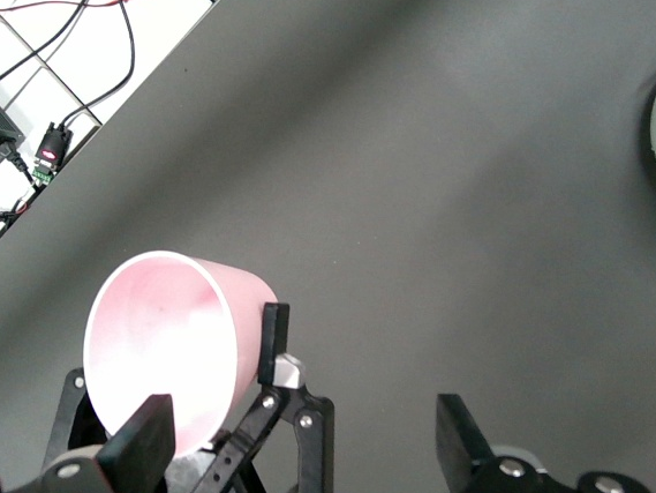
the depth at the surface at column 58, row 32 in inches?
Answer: The depth is 24.9 inches.
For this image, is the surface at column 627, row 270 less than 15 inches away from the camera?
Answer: nope
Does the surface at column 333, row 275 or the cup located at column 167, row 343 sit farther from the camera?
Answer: Probably the surface at column 333, row 275.
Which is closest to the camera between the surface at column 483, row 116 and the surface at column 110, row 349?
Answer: The surface at column 110, row 349 is closer.
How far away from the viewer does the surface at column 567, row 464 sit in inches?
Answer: It's roughly 23.9 inches from the lens.
